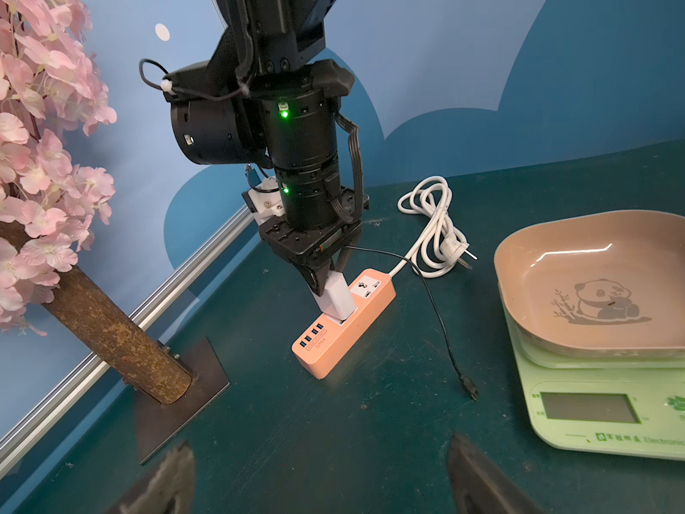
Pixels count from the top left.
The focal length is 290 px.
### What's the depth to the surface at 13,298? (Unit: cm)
22.9 centimeters.

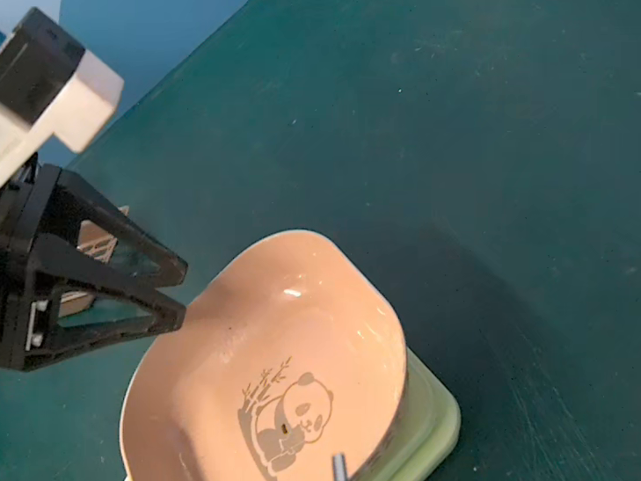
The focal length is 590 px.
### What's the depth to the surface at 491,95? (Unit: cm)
41.7 centimeters.

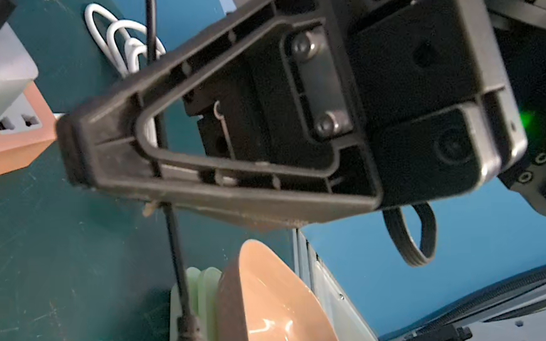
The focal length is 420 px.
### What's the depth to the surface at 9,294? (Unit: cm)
18.1 centimeters.

